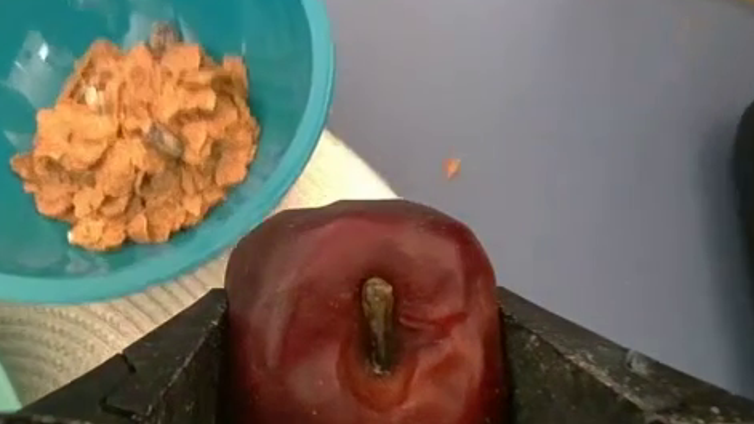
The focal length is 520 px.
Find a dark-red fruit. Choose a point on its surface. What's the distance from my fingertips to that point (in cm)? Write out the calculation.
Where the fingertips would meet: pixel (353, 306), depth ≈ 10.9 cm
Dark-red fruit: pixel (367, 348), depth ≈ 8.5 cm
Ahead = object depth - fingertip depth = 8.5 - 10.9 = -2.4 cm
Right of the fingertips ≈ 0.0 cm
Down from the fingertips ≈ 0.3 cm
Total distance = √(ahead² + right² + down²) = √((-2.4)² + 0.0² + 0.3²) = 2.4 cm
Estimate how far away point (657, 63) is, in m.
0.24
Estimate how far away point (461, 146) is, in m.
0.23
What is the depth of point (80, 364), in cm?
18.9
